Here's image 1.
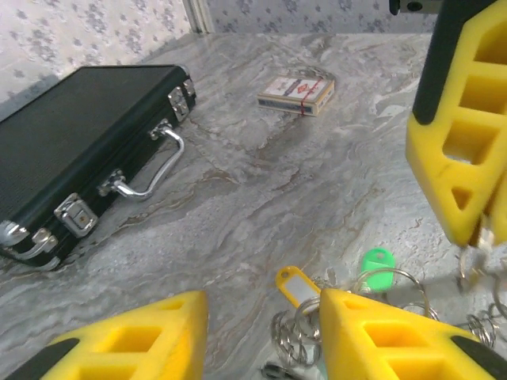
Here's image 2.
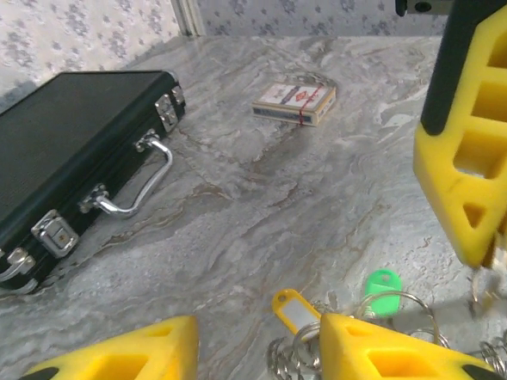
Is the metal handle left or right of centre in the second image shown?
Left
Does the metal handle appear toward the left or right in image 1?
Left
